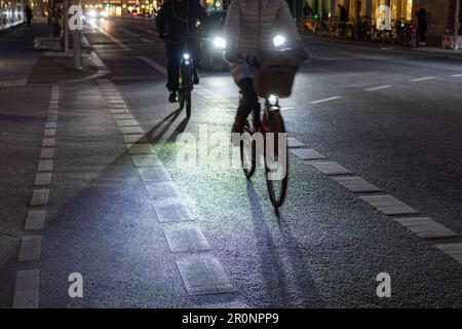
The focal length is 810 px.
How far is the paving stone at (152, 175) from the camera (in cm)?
834.4
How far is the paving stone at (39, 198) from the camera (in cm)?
737.5
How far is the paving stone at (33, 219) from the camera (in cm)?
657.8
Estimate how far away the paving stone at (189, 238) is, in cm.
596.9
